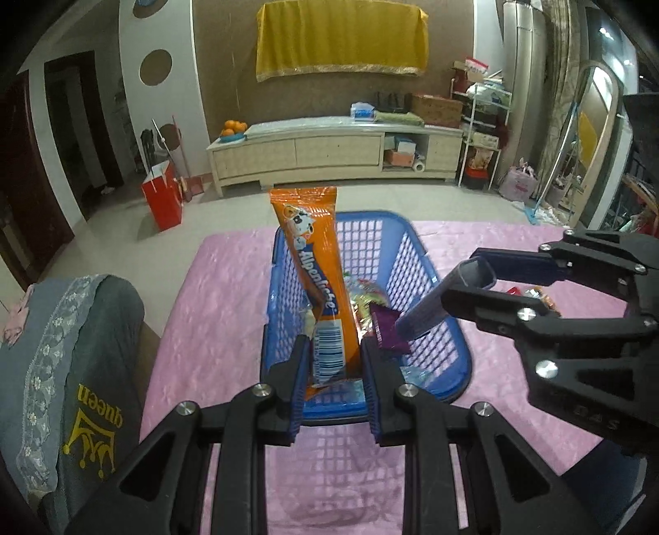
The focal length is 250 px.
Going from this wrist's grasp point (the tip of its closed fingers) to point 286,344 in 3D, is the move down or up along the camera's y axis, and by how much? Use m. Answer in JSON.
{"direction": "down", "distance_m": 0.034}

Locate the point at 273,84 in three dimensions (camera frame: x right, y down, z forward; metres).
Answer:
(-0.412, -1.318, 1.338)

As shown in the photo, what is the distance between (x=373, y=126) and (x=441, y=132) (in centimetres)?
46.7

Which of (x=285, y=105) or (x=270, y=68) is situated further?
(x=285, y=105)

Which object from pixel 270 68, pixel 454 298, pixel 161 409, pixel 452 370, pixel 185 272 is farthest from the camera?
pixel 270 68

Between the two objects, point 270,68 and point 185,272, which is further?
point 270,68

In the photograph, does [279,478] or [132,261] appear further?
[132,261]

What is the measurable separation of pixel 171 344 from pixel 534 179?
2.172m

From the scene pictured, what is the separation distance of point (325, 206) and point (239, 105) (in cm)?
187.3

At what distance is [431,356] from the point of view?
24.6 cm

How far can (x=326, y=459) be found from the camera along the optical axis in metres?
0.229

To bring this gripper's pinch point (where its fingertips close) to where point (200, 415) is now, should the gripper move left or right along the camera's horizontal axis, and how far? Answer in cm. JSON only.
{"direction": "left", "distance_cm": 4.2}

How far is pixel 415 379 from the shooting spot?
0.727 ft

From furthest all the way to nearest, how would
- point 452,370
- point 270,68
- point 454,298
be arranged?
point 270,68 > point 452,370 > point 454,298

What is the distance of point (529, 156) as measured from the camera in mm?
1353

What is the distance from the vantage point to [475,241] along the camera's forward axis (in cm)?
49.1

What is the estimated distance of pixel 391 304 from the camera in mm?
368

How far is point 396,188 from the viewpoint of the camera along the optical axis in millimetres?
1540

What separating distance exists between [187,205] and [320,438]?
176.5 centimetres

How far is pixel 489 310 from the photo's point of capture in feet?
0.304

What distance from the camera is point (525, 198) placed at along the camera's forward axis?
4.767ft

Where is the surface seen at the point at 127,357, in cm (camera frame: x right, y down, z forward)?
(-49.7, 19.7, 43.6)

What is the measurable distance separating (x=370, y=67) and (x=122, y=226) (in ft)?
7.048

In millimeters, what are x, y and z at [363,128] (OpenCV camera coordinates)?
(179, -882, 1319)

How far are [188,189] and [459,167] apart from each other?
200.1 centimetres

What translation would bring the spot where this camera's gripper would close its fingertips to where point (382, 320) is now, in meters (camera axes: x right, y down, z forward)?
(0.060, 0.020, 0.173)

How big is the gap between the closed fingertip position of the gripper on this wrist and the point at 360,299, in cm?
21.3
